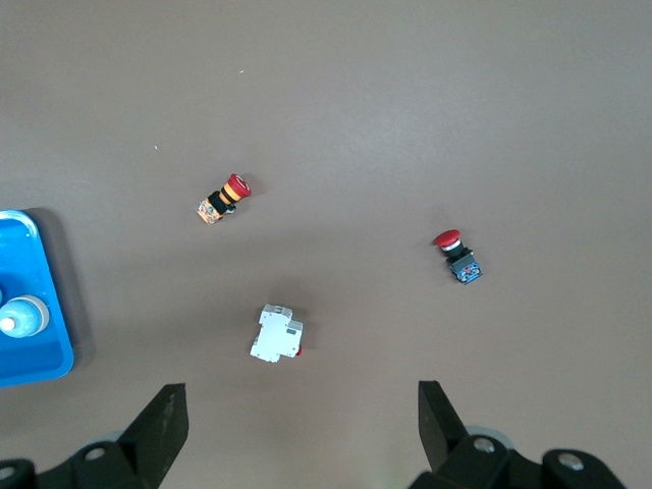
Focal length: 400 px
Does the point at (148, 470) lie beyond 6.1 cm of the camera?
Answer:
yep
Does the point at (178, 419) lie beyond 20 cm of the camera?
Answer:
nope
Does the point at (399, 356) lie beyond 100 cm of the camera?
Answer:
nope
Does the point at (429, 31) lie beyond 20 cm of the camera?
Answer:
yep
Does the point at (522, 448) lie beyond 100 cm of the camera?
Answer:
nope
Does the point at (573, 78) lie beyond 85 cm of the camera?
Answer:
nope
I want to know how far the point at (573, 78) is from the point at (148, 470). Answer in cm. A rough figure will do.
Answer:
67
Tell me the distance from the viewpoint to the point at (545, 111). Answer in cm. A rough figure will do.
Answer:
57
